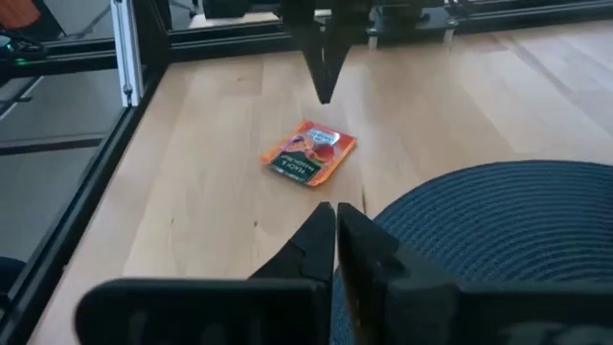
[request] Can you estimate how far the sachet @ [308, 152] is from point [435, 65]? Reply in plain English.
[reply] The actual distance between point [435, 65] and the sachet @ [308, 152] is close to 0.224 meters.
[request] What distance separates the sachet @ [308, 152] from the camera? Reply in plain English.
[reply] The estimated depth of the sachet @ [308, 152] from the camera is 0.290 meters.
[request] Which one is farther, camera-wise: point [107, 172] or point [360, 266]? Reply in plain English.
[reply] Seen from the camera, of point [107, 172] and point [360, 266] the further one is point [107, 172].
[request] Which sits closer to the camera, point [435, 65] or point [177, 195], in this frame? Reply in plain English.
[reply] Comparing point [435, 65] with point [177, 195], the nearer to the camera is point [177, 195].
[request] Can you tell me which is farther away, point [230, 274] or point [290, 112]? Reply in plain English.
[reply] Checking point [230, 274] against point [290, 112], the farther from the camera turns out to be point [290, 112].
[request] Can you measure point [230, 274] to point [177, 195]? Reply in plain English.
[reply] Measured point to point, point [230, 274] and point [177, 195] are 0.096 meters apart.
